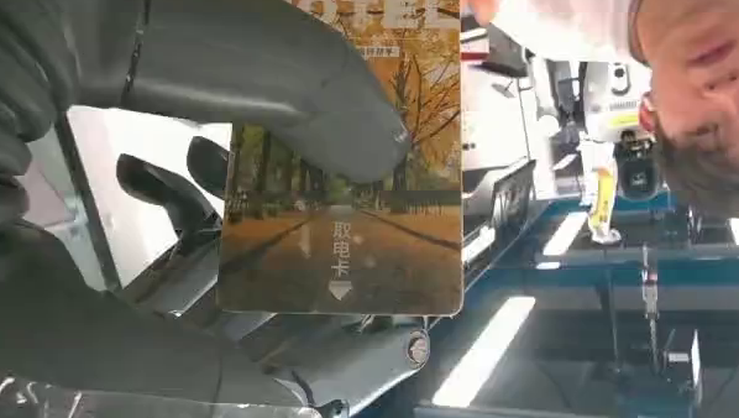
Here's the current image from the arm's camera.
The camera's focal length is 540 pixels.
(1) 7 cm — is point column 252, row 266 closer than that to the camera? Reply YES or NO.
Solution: NO
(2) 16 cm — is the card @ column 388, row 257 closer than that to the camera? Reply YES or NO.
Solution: YES
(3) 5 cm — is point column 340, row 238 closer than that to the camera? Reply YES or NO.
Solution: NO
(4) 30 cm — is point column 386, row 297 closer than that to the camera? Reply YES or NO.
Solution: YES
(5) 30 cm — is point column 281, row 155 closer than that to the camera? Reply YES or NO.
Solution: YES
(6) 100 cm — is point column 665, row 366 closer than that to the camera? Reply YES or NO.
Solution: NO
